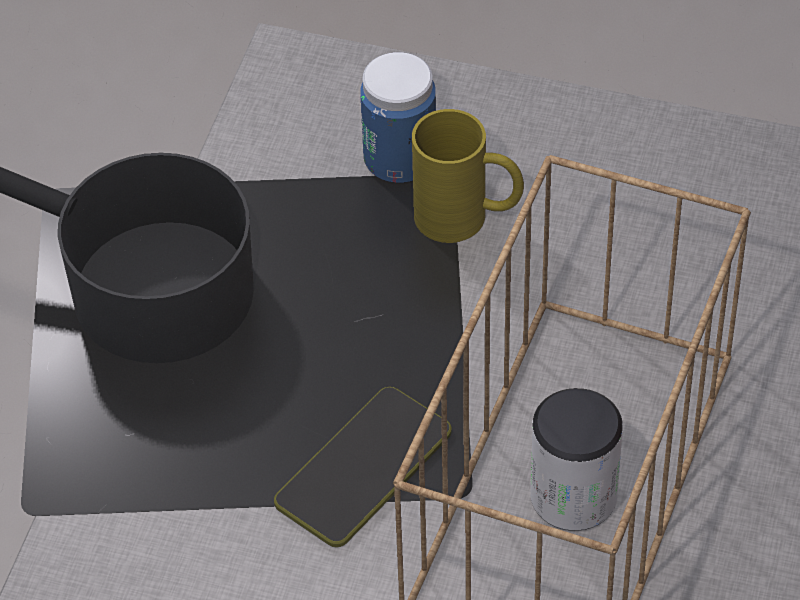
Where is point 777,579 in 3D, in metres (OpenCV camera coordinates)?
(0.314, 0.233, 2.096)

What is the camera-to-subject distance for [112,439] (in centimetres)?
220.0

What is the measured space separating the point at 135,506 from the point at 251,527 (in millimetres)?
103

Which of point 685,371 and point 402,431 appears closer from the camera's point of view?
point 685,371

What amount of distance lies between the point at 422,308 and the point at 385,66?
227 mm

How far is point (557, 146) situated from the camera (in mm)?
2405

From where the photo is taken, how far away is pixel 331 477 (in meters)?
2.160

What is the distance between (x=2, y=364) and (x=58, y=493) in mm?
1254

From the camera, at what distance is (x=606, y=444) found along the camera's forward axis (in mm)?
2051

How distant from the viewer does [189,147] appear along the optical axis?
363.3 centimetres

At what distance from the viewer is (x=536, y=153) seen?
240.0 cm

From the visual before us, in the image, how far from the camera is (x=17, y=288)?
136.83 inches

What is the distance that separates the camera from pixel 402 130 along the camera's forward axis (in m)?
2.316

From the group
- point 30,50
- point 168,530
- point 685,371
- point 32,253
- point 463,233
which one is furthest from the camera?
point 30,50

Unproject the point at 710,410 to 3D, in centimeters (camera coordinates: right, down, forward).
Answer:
(27.1, 9.6, 219.9)

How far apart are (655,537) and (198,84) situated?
1.752 m

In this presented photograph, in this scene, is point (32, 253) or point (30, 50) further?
point (30, 50)
